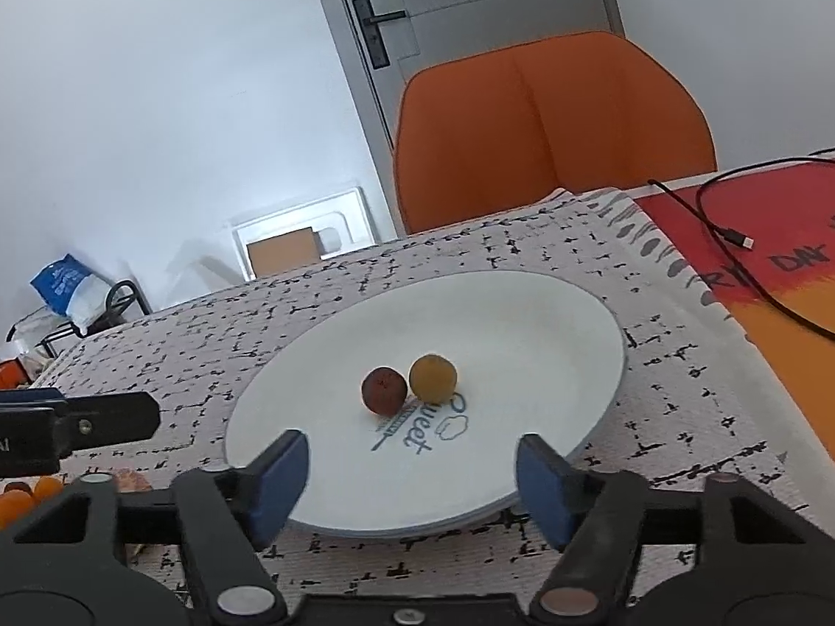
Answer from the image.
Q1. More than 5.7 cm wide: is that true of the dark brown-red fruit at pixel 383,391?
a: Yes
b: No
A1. b: No

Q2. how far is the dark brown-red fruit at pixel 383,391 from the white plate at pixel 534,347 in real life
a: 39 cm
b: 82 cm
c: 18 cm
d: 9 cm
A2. d: 9 cm

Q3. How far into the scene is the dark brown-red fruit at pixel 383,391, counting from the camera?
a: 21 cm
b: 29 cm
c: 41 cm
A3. b: 29 cm

